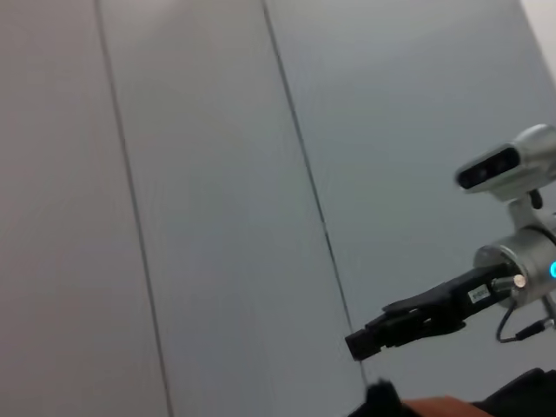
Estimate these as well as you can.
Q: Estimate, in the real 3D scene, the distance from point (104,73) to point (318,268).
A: 46.4 cm
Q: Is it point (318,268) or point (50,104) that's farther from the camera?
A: Point (318,268)
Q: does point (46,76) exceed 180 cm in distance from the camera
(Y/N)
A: N
